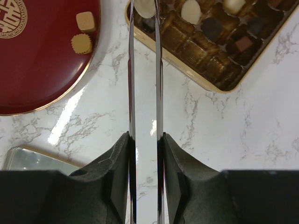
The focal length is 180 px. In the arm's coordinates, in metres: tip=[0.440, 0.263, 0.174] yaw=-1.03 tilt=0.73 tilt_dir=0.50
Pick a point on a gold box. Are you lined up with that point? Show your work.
Gold box: at (187, 49)
Where the gripper would land if lowered straight down: (143, 111)
Gap right in the image: about 0.069 m
Gap up in the image: about 0.100 m
Image right, in the arm's axes = (cos(yaw), sin(yaw)) = (cos(-1.03), sin(-1.03)) = (0.515, -0.857)
Image up, in the arm's axes = (-sin(yaw), cos(yaw)) = (0.857, 0.515)
Move = gap right * image right + gap up * image up = 0.069 * (0.515, -0.857) + 0.100 * (0.857, 0.515) = (0.121, -0.008) m
Goal = tip + move = (0.440, 0.263) + (0.121, -0.008) = (0.561, 0.255) m
Length of the move = sqrt(0.121^2 + (-0.008)^2) = 0.121 m
Lined up (within 0.02 m)? 0.121 >= 0.02, so no
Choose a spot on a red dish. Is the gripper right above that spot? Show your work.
Red dish: at (42, 70)
Where the gripper would land if lowered straight down: (143, 111)
Gap right in the image: about -0.158 m
Gap up in the image: about 0.068 m
Image right, in the arm's axes = (cos(yaw), sin(yaw)) = (cos(-1.03), sin(-1.03)) = (0.515, -0.857)
Image up, in the arm's axes = (-sin(yaw), cos(yaw)) = (0.857, 0.515)
Move = gap right * image right + gap up * image up = -0.158 * (0.515, -0.857) + 0.068 * (0.857, 0.515) = (-0.023, 0.170) m
Goal = tip + move = (0.440, 0.263) + (-0.023, 0.170) = (0.417, 0.433) m
Length of the move = sqrt((-0.023)^2 + 0.170^2) = 0.172 m
Lined up (within 0.02 m)? 0.172 >= 0.02, so no
